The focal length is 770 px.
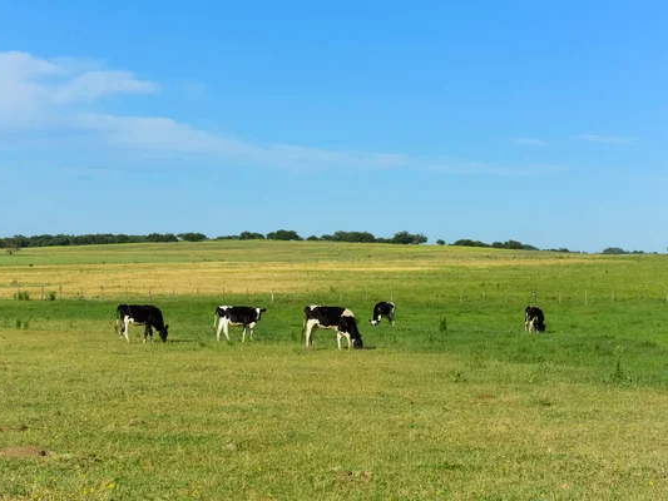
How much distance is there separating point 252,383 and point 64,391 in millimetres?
4159

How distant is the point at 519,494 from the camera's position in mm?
9250

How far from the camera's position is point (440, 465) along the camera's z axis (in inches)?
417

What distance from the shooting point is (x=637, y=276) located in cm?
7492

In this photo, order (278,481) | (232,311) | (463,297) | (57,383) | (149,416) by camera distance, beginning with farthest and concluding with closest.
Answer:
1. (463,297)
2. (232,311)
3. (57,383)
4. (149,416)
5. (278,481)

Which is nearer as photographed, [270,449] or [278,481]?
[278,481]

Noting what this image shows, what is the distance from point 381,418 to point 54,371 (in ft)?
30.5

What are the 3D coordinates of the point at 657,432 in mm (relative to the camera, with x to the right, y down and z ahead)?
(5431, 3065, 12967)

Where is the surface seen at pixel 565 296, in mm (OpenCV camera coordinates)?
(16721, 3304, 55581)

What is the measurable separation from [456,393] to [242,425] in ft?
19.0

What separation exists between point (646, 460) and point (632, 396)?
6.47 m

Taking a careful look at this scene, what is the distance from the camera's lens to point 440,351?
2582 centimetres

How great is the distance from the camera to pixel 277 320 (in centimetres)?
3871

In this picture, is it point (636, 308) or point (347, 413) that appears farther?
point (636, 308)

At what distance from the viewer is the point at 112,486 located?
9.00 meters

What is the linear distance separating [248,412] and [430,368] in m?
8.01

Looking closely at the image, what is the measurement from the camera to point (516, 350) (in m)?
25.9

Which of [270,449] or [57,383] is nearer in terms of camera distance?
[270,449]

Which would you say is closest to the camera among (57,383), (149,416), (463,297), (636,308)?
(149,416)

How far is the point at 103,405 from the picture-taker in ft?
48.0

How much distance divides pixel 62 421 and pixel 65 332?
1894 centimetres

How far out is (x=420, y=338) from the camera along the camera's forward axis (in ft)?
96.4

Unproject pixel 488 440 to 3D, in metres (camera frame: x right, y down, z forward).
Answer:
(2.47, 3.04, 12.31)
